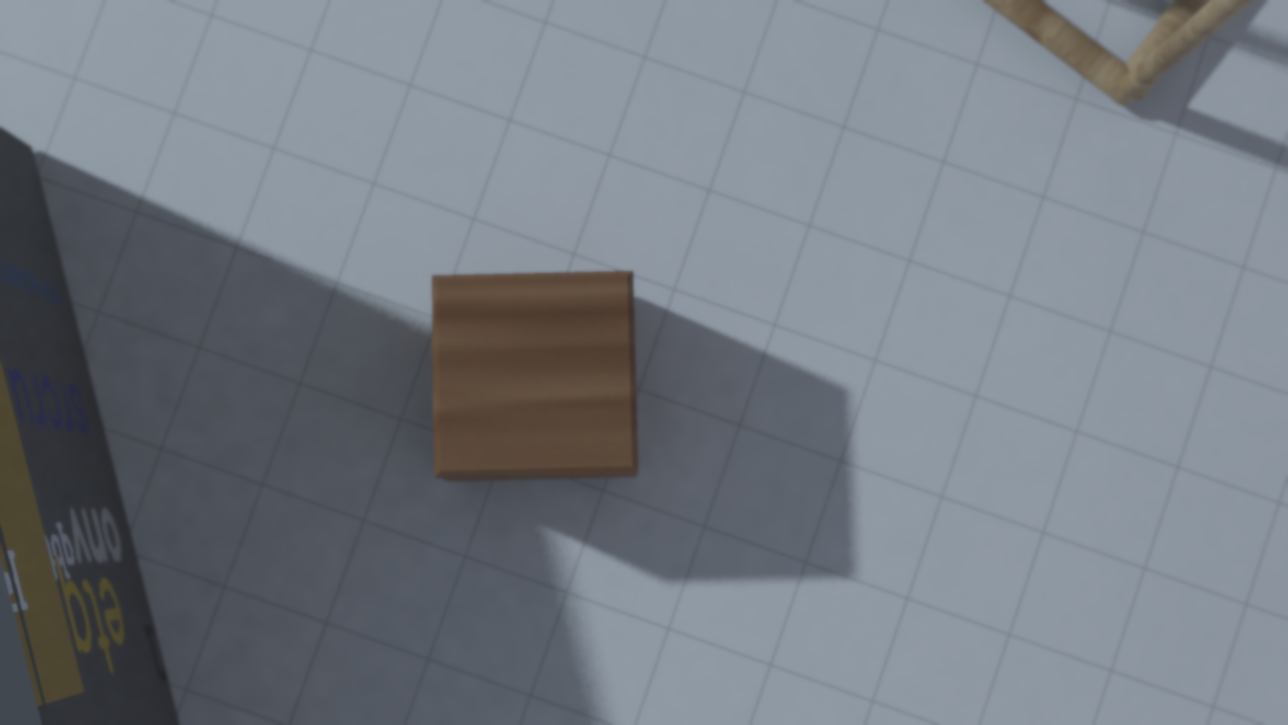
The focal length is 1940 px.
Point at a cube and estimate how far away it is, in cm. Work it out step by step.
Position in the image: (534, 375)
Endpoints: (532, 272), (536, 478)
Size in the image = √((536 - 532)² + (478 - 272)²) = 206 px
Physical size ≈ 2.9 cm
Distance from the camera = focal length × physical size / size in the image = 1940 × 2.9 / 206 = 27.3 cm
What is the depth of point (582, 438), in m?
0.27
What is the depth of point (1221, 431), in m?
0.30
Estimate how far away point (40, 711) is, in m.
0.23
